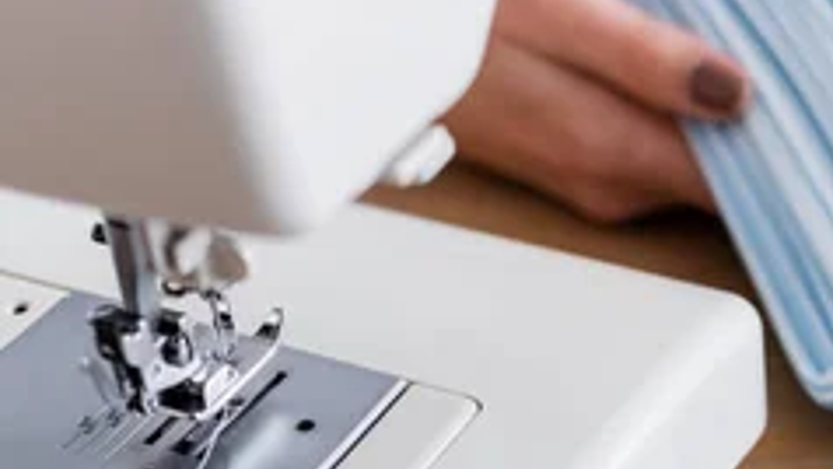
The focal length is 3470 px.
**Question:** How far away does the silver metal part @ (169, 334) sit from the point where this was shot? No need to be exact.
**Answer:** The z-distance from the camera to the silver metal part @ (169, 334) is 75cm.

